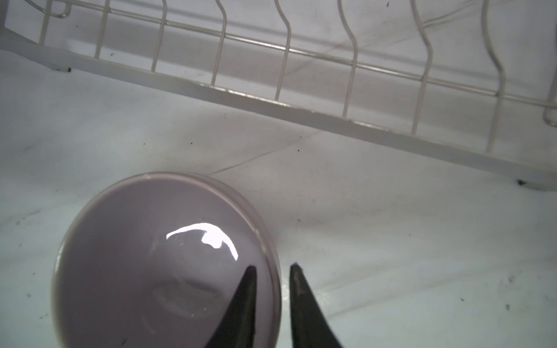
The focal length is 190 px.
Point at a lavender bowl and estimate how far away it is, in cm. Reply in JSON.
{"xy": [157, 265], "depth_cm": 13.8}
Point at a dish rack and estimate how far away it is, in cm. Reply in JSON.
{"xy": [271, 112], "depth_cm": 15.2}
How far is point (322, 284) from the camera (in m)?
0.150
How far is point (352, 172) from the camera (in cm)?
14.7
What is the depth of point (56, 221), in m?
0.167
